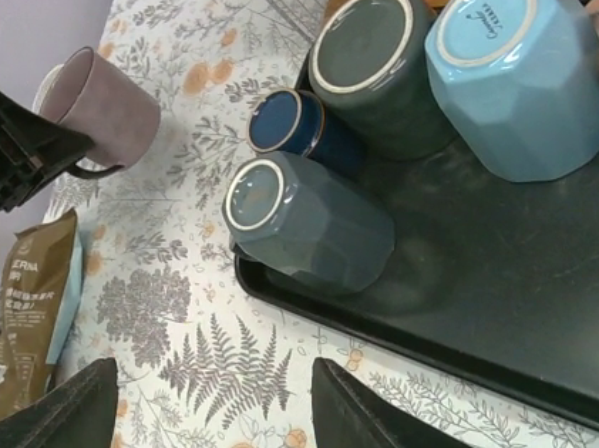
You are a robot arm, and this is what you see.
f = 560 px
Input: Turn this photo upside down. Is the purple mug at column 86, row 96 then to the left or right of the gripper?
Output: right
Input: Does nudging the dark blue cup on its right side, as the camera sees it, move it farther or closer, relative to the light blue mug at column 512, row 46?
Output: farther
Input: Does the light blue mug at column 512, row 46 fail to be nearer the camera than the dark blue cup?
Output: no
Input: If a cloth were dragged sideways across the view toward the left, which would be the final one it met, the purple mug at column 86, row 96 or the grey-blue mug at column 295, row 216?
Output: the purple mug
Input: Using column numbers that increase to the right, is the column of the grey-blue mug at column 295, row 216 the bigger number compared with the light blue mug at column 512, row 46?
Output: no
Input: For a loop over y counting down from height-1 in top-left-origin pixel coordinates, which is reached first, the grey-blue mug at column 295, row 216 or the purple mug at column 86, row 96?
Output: the grey-blue mug
